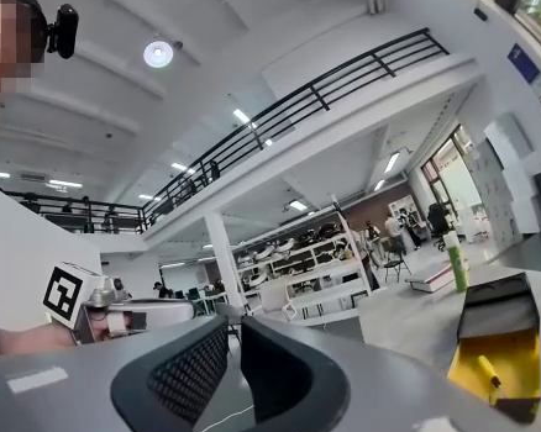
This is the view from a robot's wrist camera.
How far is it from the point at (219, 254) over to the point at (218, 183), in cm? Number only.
135.8

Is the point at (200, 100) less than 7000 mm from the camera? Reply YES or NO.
YES

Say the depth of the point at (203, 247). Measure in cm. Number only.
589.7

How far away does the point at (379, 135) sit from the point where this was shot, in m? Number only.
3.232

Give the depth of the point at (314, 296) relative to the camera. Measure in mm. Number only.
3070

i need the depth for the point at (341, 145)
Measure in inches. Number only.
110.1

